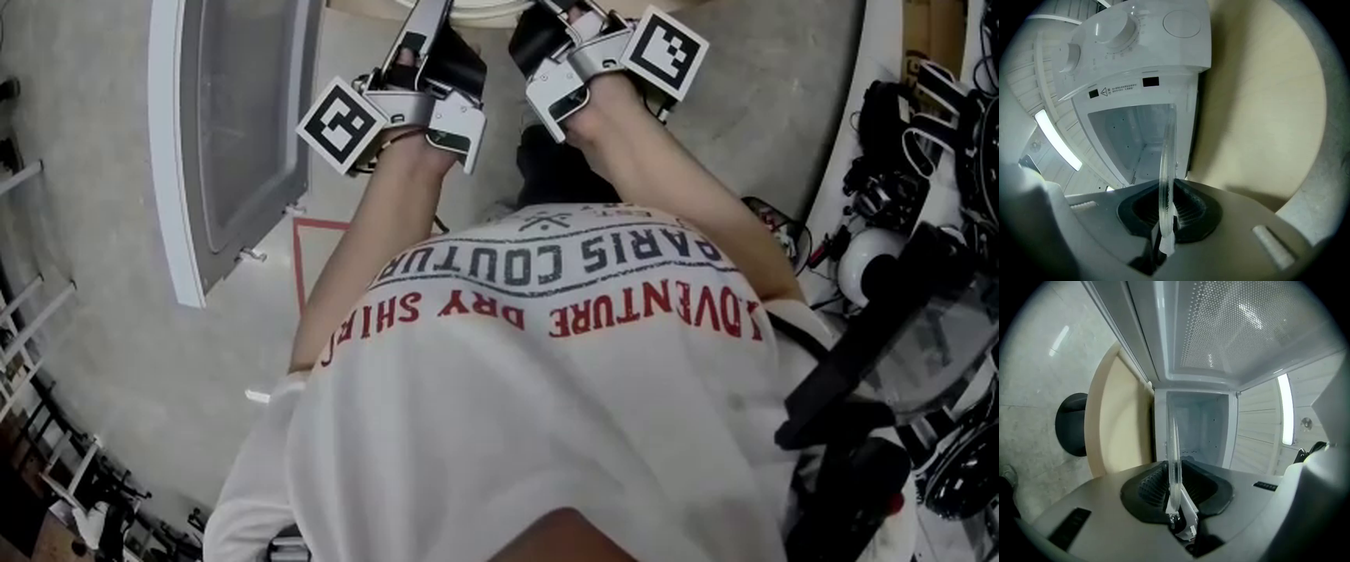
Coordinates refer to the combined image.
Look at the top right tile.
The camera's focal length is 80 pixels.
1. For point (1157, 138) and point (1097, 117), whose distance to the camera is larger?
point (1157, 138)
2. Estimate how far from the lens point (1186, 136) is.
0.152 m
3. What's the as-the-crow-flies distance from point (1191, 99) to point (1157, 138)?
0.413 m
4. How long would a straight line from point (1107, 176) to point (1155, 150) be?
3.012 m
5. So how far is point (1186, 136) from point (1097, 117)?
0.215 m
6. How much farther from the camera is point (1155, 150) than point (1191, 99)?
0.344 m
